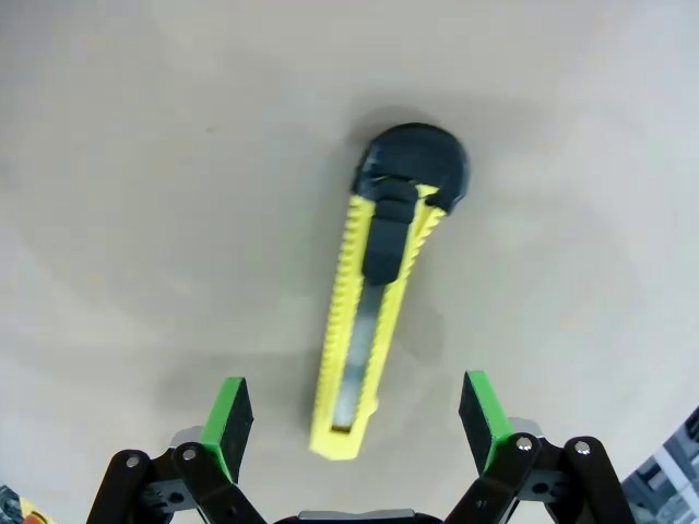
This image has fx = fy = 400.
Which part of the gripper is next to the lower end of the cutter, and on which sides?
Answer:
The gripper's two fingers are next to the cutter's lower end, one on the left and one on the right.
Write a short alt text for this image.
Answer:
A gripper with green-tipped fingers reaches toward a box cutter on a pale surface.
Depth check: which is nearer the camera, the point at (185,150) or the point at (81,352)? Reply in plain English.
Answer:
Depth-wise, of the point at (185,150) and the point at (81,352), the nearer is the point at (185,150).
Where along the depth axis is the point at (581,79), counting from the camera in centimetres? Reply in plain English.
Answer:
The scene depth at the point at (581,79) is 12.9 cm.
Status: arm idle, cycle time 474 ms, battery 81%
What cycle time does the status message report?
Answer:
474 ms
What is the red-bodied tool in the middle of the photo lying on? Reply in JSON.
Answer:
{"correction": "the tool's body is yellow and black, not red", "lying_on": "a pale, plain surface"}
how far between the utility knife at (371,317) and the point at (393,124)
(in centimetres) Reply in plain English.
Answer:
As the crow flies, the utility knife at (371,317) to the point at (393,124) is 7.1 cm.
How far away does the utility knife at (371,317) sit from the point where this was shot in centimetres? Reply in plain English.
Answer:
The camera's distance to the utility knife at (371,317) comes out to 14.7 cm.
